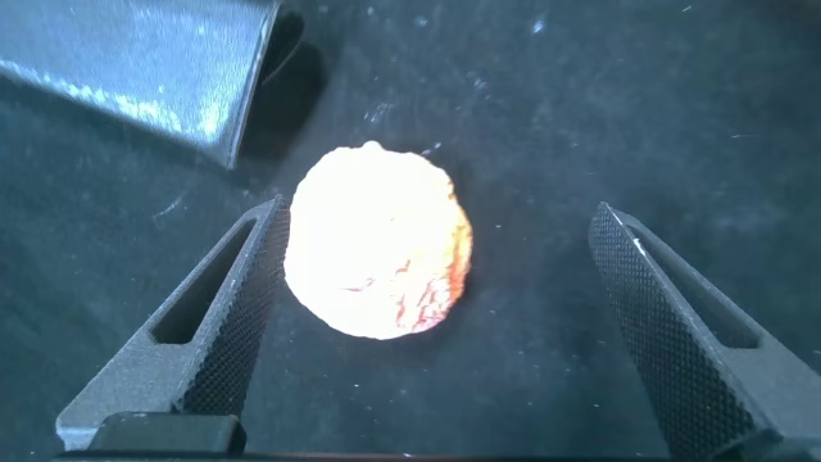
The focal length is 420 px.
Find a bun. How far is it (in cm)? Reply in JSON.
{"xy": [379, 244], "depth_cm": 14.1}
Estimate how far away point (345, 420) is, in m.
0.20
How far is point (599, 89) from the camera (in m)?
0.18
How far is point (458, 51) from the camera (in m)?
0.18
